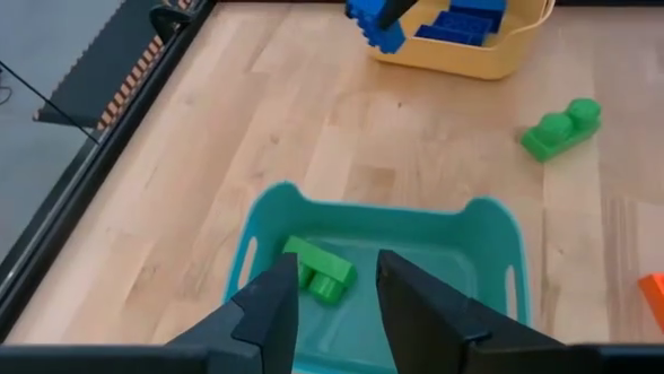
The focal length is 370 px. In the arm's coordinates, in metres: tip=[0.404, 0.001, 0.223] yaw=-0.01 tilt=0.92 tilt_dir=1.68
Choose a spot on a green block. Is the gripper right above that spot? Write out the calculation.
Green block: at (567, 128)
Spot straight below the gripper: (360, 373)
Gap right in the image ≈ 0.206 m
Gap up in the image ≈ 0.199 m
Image right, in the arm's axes = (cos(yaw), sin(yaw)) = (cos(-0.01), sin(-0.01)) = (1.000, -0.010)
Image up, in the arm's axes = (-sin(yaw), cos(yaw)) = (0.010, 1.000)
Move = gap right × image right + gap up × image up = 0.206 × (1.000, -0.010) + 0.199 × (0.010, 1.000) = (0.208, 0.197) m
Goal = tip + move = (0.404, 0.001) + (0.208, 0.197) = (0.612, 0.198) m
Distance to move = √(0.208² + 0.197²) = 0.286 m
Lined up (within 0.02 m)? 0.286 ≥ 0.02, so no
